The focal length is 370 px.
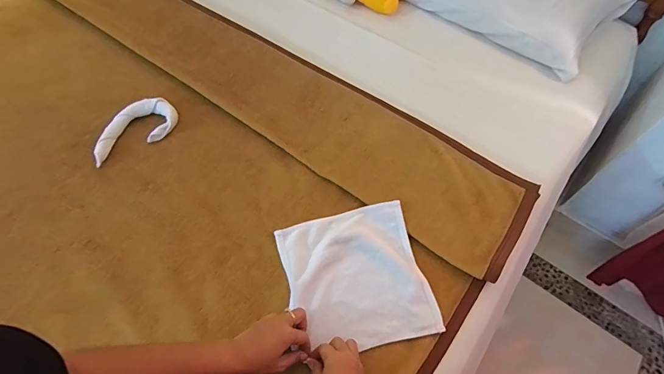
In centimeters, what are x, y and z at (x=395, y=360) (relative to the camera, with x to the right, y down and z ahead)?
(10.0, 27.2, 58.1)

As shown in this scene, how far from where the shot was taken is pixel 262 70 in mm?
943

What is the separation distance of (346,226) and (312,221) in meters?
0.065

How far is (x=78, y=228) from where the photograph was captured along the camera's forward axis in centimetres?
69.0

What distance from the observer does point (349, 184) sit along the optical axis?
755mm

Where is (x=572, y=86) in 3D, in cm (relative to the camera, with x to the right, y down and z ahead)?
(62.8, -26.1, 96.4)

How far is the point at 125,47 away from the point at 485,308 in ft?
3.432

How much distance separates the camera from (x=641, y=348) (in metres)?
1.144

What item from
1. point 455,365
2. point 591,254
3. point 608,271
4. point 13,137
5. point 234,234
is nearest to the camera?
point 455,365

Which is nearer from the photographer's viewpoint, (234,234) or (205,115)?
(234,234)

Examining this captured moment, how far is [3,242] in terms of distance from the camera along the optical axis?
679mm

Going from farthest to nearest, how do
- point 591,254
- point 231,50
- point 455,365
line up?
point 591,254, point 231,50, point 455,365

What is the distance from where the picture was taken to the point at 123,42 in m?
0.977

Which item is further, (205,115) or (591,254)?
(591,254)

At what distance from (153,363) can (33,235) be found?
1.445 ft

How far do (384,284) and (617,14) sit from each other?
114.5 centimetres

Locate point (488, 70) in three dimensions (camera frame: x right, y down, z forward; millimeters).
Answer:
(424, -315, 1001)

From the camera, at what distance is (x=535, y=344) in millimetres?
1365

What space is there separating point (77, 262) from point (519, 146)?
95.0 cm

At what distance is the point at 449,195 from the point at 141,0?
1.012 meters

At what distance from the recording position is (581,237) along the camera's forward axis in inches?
49.55

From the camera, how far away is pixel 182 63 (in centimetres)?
95.5
